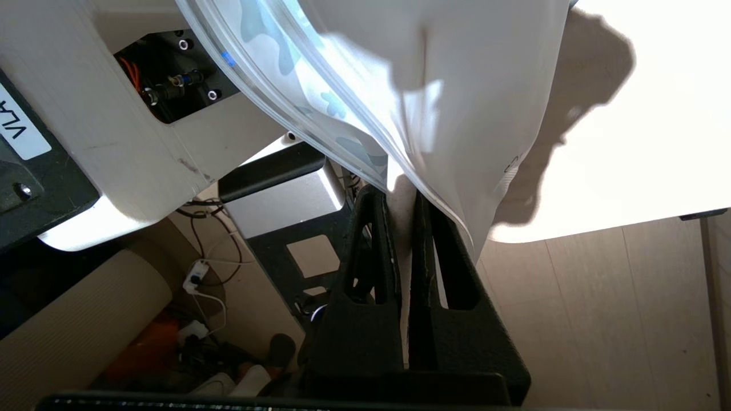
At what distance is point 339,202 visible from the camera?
16.04 inches

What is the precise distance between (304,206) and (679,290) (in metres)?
1.267

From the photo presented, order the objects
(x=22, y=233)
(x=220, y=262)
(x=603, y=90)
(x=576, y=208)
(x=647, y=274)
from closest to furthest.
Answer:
1. (x=22, y=233)
2. (x=603, y=90)
3. (x=576, y=208)
4. (x=647, y=274)
5. (x=220, y=262)

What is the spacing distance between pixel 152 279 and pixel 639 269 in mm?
1692

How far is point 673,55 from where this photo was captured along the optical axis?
198 millimetres

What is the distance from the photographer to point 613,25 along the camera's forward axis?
0.197 m

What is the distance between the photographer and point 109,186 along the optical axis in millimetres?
166

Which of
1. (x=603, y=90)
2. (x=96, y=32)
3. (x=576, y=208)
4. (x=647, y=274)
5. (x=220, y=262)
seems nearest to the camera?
(x=96, y=32)

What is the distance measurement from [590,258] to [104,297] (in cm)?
160.8

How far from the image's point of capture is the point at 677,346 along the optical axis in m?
1.214

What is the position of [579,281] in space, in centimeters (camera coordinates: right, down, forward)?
(67.2, 24.3, 115.6)

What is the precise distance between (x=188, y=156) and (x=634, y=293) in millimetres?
1349

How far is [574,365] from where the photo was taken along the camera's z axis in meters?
1.321

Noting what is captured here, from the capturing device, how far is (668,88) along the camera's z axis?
205 mm

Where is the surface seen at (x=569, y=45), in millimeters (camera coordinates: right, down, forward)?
(114, -89, 207)

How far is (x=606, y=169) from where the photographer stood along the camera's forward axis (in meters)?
0.235

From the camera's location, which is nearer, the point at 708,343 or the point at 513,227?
the point at 513,227

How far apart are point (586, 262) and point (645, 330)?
13.44 inches

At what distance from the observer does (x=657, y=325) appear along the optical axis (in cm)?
118.1

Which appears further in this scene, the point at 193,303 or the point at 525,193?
the point at 193,303

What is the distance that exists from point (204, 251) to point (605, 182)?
153.6 cm

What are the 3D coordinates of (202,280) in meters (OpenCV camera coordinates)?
(-0.712, 0.331, 1.602)

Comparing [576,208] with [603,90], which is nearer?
[603,90]
